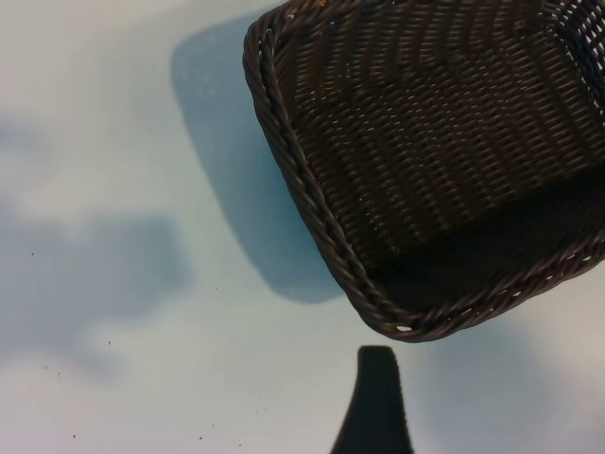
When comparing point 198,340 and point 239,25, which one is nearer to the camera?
point 198,340

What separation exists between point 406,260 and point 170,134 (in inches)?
7.55

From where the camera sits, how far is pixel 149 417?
0.302 m

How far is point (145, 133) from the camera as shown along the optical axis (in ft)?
1.144

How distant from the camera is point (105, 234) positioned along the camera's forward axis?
1.068 ft

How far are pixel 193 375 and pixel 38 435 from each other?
9.2cm

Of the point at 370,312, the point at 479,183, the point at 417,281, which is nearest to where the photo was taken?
the point at 370,312

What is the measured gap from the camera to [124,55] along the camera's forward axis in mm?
361

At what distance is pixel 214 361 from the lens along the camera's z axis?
317 mm

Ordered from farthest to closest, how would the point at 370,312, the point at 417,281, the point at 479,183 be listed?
the point at 479,183, the point at 417,281, the point at 370,312

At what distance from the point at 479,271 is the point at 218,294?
0.546ft

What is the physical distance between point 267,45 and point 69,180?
164 mm

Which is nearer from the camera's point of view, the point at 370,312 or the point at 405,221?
the point at 370,312

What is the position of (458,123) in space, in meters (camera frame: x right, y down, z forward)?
(0.117, -0.071, 0.384)

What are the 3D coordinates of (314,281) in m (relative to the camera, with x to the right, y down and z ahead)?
(0.004, 0.047, 0.343)

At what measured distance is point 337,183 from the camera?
0.356 meters

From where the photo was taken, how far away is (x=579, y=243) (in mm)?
267

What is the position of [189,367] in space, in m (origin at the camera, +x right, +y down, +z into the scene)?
(-0.076, 0.098, 0.313)

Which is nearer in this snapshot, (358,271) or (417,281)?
(358,271)

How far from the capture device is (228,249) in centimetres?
33.8

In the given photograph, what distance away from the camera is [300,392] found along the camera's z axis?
1.055 ft

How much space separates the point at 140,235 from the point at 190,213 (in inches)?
1.41

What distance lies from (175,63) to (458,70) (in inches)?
8.74
